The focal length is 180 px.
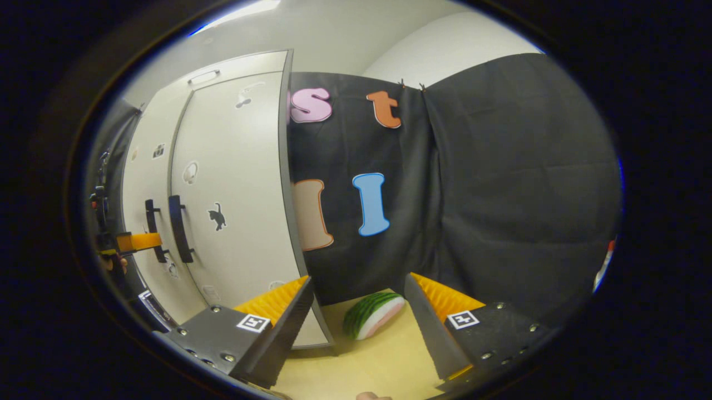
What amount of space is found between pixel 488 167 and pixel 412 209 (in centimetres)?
45.8

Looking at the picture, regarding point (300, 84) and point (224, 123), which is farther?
point (300, 84)

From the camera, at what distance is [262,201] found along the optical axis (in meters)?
0.298

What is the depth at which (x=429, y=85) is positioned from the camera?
37.52 inches

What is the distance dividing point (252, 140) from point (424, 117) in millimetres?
969

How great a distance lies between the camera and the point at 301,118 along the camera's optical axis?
0.680 meters

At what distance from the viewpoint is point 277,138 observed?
1.005 ft

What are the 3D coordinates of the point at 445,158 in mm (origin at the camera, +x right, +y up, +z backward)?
(480, 280, -852)

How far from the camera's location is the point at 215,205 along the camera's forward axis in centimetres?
25.7

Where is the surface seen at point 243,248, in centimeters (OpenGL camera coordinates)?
(-21.6, -9.5, -28.2)

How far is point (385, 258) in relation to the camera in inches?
34.79

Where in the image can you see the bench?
[367,361]

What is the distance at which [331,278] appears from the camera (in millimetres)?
785

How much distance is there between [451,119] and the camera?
74.2cm

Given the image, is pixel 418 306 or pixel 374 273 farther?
pixel 374 273

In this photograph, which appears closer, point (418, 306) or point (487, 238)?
point (418, 306)

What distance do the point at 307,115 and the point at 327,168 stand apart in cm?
29.6

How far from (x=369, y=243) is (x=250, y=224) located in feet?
2.108
